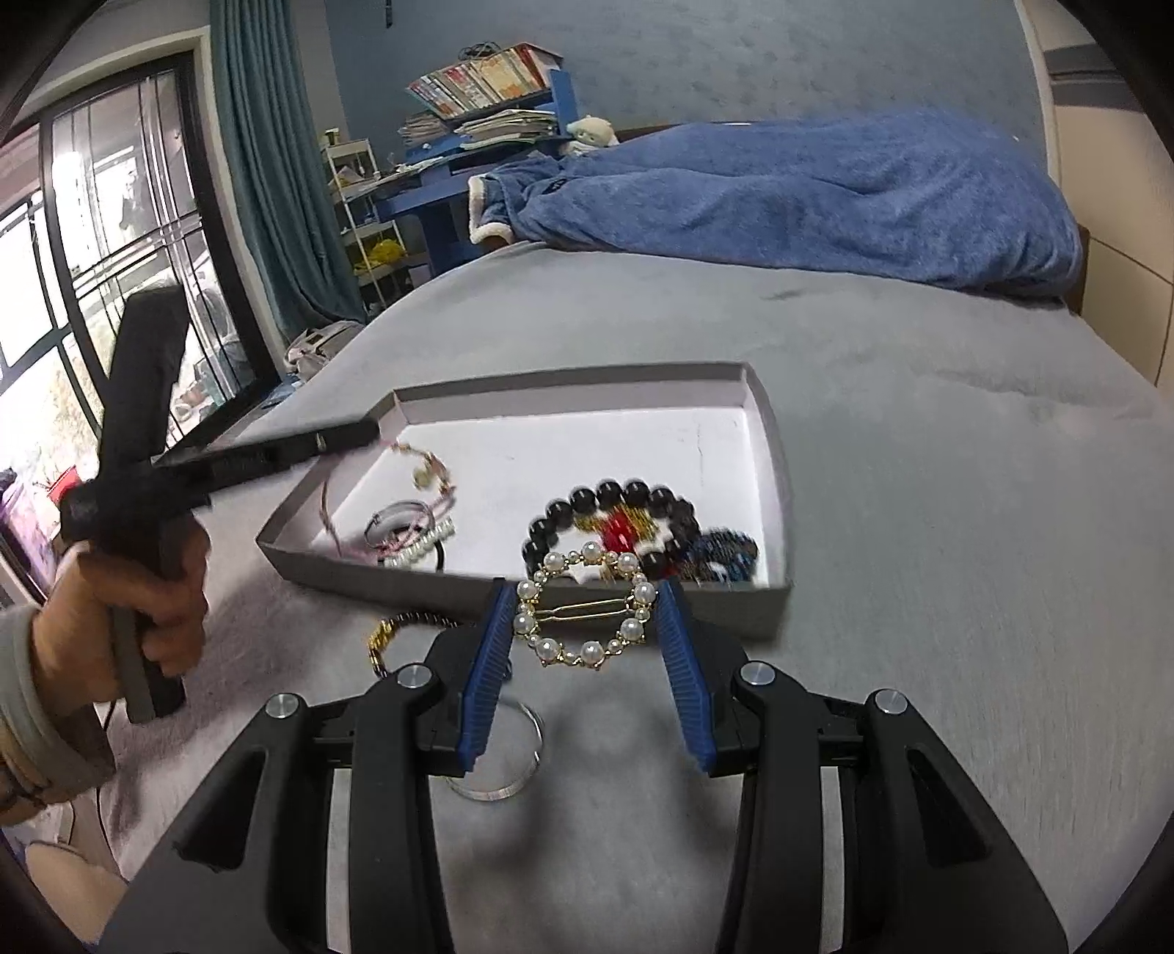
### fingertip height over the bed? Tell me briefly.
I'd estimate 0.063 metres.

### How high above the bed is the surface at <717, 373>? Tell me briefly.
Its height is 0.031 metres.

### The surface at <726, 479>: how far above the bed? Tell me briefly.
It's 0.000 metres up.

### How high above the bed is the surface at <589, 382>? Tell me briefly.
Its height is 0.026 metres.

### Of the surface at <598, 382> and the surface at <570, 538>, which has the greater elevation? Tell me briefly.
The surface at <598, 382> is higher.

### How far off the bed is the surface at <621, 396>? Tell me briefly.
It's 0.015 metres up.

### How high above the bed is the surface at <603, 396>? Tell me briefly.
Its height is 0.016 metres.

